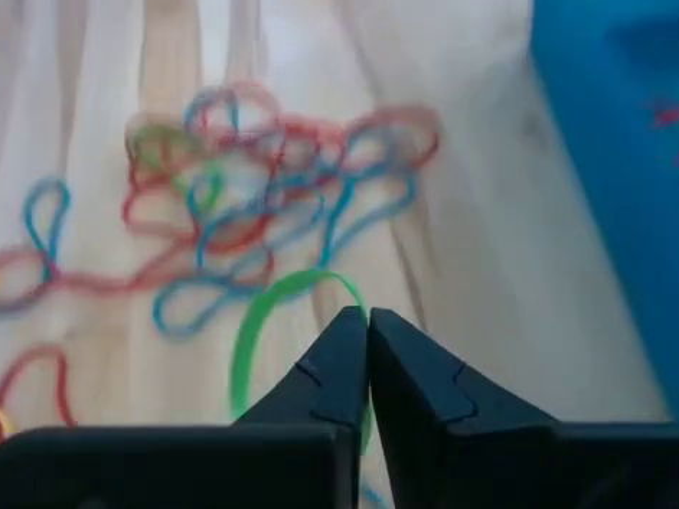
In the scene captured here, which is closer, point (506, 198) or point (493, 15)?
point (506, 198)

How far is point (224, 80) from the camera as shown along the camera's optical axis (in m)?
0.29

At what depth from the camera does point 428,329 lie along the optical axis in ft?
0.66

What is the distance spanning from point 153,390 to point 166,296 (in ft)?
0.14

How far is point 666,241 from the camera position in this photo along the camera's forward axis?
153 mm

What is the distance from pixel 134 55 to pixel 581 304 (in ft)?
1.02

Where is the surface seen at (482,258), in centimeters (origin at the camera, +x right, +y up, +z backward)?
(6.4, -0.2, -21.3)

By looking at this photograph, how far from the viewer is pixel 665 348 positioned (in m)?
0.17

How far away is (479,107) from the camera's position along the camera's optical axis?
0.26m

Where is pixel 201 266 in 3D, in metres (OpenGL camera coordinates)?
(-0.068, -0.006, -0.228)

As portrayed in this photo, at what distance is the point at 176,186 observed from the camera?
25.4 cm

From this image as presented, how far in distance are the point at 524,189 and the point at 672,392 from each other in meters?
0.10

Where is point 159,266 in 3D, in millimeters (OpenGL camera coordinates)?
(-90, -6, -232)

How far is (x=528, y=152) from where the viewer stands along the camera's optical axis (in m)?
0.24

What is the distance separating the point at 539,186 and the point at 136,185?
0.695 feet

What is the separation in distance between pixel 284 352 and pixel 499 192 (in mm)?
127

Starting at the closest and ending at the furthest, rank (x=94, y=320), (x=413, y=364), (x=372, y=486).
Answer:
(x=413, y=364) → (x=372, y=486) → (x=94, y=320)

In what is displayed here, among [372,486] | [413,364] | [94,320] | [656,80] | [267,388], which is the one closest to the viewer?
[413,364]

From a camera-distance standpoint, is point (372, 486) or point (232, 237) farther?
point (232, 237)

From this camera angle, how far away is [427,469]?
0.07 meters

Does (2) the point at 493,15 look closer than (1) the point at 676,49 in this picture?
No

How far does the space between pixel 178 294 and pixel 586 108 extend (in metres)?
0.20

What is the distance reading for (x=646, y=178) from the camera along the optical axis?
0.16 meters
